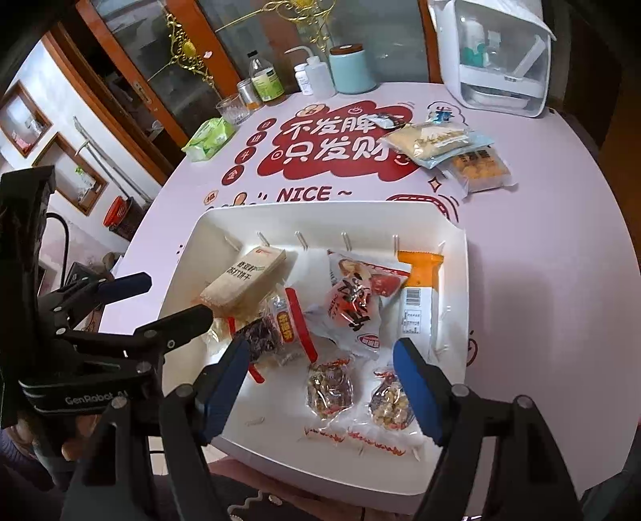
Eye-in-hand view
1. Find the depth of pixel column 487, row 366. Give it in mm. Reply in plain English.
Looks like 198 mm.
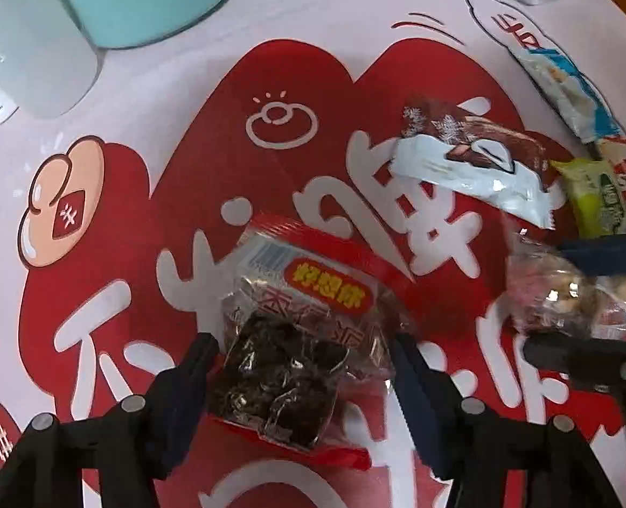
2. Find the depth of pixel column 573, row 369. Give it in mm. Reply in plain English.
Looks like 92 mm.
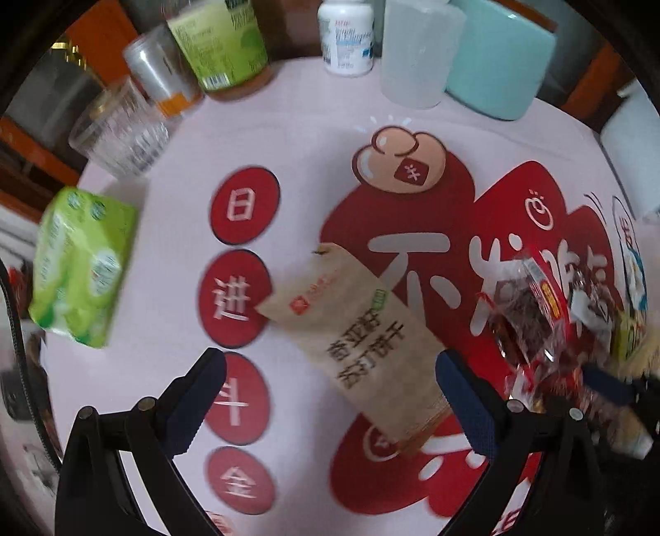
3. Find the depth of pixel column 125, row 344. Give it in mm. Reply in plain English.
Looks like 144 mm.
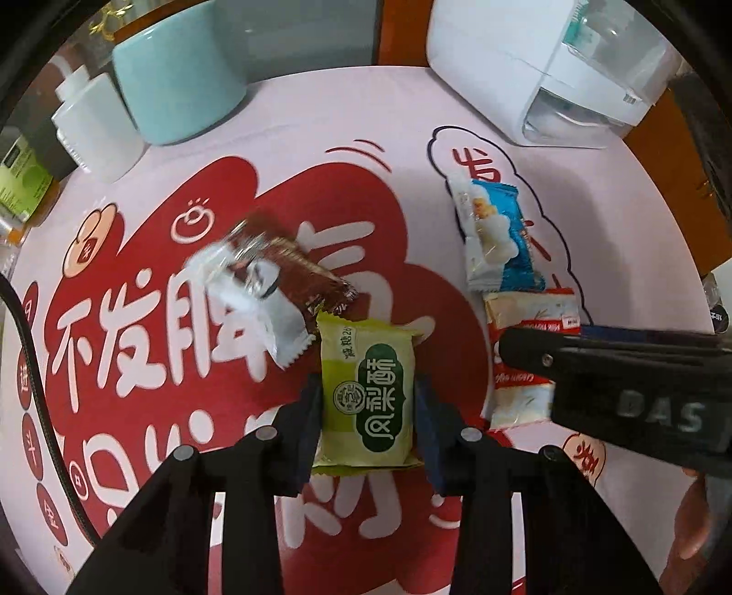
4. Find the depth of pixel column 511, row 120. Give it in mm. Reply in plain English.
Looks like 162 mm.
